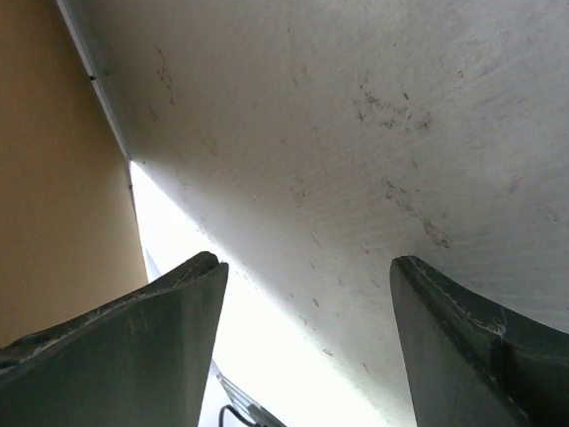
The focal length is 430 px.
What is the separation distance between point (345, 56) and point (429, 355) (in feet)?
0.279

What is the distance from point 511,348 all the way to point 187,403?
79 mm

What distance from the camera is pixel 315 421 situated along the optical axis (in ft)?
1.256

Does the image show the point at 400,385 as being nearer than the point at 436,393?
No

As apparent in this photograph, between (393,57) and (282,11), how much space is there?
4.9 centimetres

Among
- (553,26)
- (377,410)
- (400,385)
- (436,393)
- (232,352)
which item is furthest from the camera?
(232,352)

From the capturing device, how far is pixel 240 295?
1.247ft

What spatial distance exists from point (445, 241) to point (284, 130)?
80 millimetres

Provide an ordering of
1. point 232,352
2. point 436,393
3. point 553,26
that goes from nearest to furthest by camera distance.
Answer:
point 553,26 → point 436,393 → point 232,352

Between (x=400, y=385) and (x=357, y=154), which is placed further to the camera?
(x=400, y=385)

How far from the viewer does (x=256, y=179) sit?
0.732 feet

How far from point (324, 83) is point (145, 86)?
20.7 cm

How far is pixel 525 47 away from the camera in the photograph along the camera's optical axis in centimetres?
8.0

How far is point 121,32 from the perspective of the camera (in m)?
0.292

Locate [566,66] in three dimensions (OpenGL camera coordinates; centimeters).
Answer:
(5.2, 2.7, -7.5)

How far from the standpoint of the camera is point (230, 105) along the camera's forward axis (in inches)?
8.08

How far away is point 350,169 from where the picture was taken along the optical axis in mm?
150

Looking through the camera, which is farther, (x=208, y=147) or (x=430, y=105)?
(x=208, y=147)

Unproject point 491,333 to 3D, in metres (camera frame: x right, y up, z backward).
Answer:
(0.038, -0.022, -0.075)

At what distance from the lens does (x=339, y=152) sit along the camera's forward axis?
150mm

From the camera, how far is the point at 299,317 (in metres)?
0.275

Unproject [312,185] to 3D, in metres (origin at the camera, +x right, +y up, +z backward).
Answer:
(0.012, 0.012, -0.178)

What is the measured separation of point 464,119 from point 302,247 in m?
0.128
